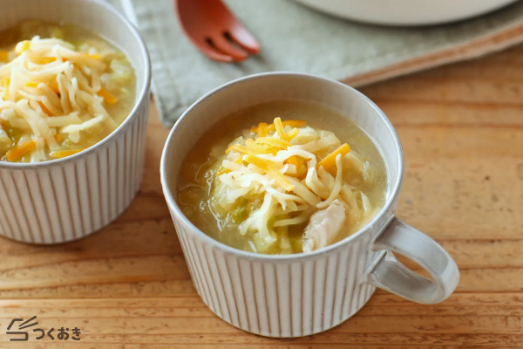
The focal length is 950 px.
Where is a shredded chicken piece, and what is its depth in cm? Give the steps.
Position in the image: (324, 227)
Endpoints: (304, 251), (342, 203)
Size in pixels = sqrt((342 - 304)**2 + (251 - 203)**2) = 61 px
Actual size ~ 2.5 cm
Depth = focal length * actual size / size in pixels = 950 * 2.5 / 61 = 38.9 cm
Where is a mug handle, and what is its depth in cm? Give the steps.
Position in the image: (419, 254)
Endpoints: (374, 240), (452, 291)
Size in pixels = sqrt((452 - 374)**2 + (291 - 240)**2) = 93 px
Actual size ~ 3.7 cm
Depth = focal length * actual size / size in pixels = 950 * 3.7 / 93 = 37.8 cm
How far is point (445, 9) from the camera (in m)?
0.52
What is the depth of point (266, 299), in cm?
39.1
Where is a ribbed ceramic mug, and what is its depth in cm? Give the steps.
Position in the image: (315, 271)
Endpoints: (189, 109), (424, 303)
Size in pixels = sqrt((424 - 189)**2 + (303 - 109)**2) = 305 px
Actual size ~ 12.7 cm
Depth = focal length * actual size / size in pixels = 950 * 12.7 / 305 = 39.6 cm
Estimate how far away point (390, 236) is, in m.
0.37
